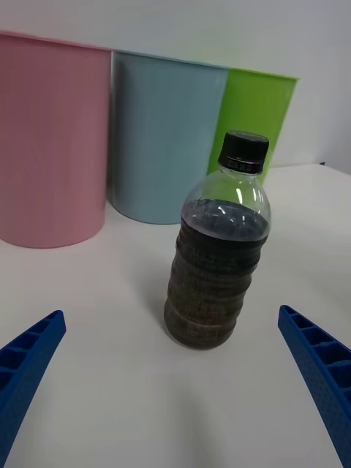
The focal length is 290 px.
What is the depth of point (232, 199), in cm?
19.6
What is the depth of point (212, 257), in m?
0.206
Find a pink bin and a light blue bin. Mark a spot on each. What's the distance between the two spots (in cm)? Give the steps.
Pink bin: at (54, 115), depth ≈ 28.2 cm
Light blue bin: at (164, 127), depth ≈ 36.8 cm
Offset across the image ≈ 10.8 cm
Depth offset = 36.8 − 28.2 = 8.6 cm
Straight-line distance = √(offset across the image² + depth offset²) = √(10.8² + 8.6²) = 13.8 cm
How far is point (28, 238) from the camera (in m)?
0.347
